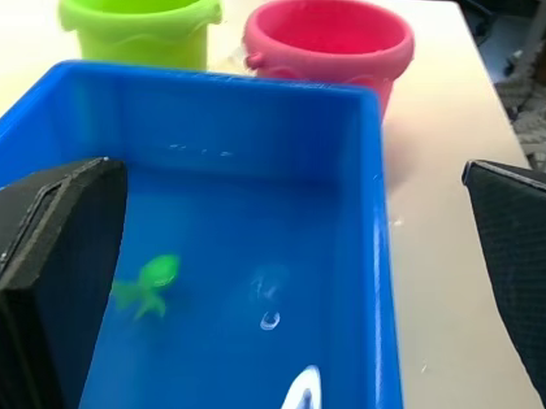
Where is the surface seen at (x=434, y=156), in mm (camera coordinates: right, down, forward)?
(121, -36, 385)

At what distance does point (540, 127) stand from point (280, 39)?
1.354 m

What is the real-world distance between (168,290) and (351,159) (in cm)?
12.1

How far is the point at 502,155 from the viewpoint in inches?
15.49

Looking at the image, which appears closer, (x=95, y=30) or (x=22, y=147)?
(x=22, y=147)

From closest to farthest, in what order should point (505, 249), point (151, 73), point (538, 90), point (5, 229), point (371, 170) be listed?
point (5, 229)
point (505, 249)
point (371, 170)
point (151, 73)
point (538, 90)

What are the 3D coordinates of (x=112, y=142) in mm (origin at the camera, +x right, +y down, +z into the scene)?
(-104, -40, 327)

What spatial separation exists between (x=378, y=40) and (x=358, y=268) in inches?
8.65

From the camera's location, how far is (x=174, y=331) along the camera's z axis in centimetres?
23.6

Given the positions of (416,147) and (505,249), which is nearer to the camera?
(505,249)

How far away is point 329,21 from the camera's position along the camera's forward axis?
0.387m

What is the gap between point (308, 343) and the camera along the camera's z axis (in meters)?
0.236

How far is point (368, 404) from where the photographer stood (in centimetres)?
15.4

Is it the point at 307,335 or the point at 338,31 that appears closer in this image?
the point at 307,335

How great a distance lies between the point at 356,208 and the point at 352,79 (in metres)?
0.106

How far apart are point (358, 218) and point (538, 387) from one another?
0.154 metres

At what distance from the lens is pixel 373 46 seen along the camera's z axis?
0.371 metres

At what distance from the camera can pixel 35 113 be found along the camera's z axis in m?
0.269

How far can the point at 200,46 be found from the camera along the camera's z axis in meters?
0.367

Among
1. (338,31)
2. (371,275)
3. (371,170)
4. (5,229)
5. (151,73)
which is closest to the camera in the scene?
(5,229)

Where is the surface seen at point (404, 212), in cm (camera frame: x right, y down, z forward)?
(8.4, 0.5, 32.9)

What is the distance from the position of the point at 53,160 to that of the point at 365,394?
0.221 m

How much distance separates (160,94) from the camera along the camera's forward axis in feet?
0.996
